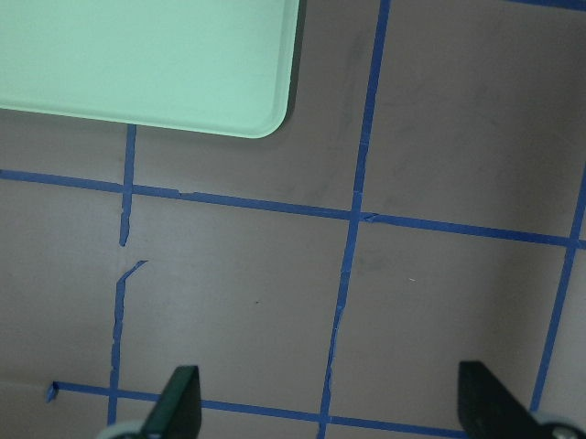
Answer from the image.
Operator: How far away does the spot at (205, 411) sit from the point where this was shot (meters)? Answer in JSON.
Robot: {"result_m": 0.493}
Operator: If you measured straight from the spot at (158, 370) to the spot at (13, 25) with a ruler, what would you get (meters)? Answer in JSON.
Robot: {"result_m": 0.395}
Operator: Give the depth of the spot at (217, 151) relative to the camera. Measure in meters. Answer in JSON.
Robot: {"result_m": 0.445}
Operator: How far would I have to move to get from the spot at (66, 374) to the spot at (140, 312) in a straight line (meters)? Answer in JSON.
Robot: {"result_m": 0.118}
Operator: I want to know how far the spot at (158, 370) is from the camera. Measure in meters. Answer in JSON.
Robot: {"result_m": 0.485}
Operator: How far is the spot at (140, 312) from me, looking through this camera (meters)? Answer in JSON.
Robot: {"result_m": 0.474}
